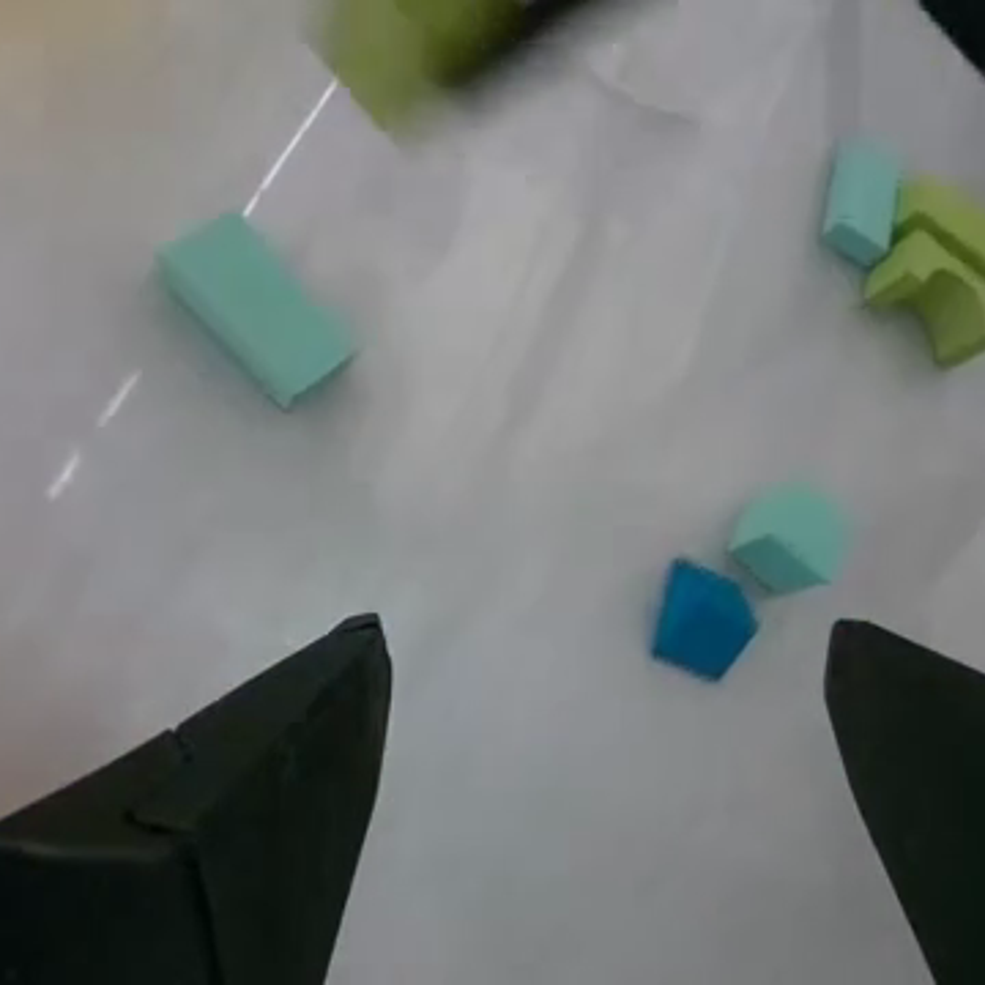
<question>Assuming x increases rightward, does the mint-teal block at (231, 283) have a larger x-coordinate than the image's centre pixel?</question>
<answer>no</answer>
<question>With the camera turning rightward, would whatever is at the centre of the current view leave the shot later or earlier than the mint-teal block at (231, 283)?</question>
<answer>later</answer>
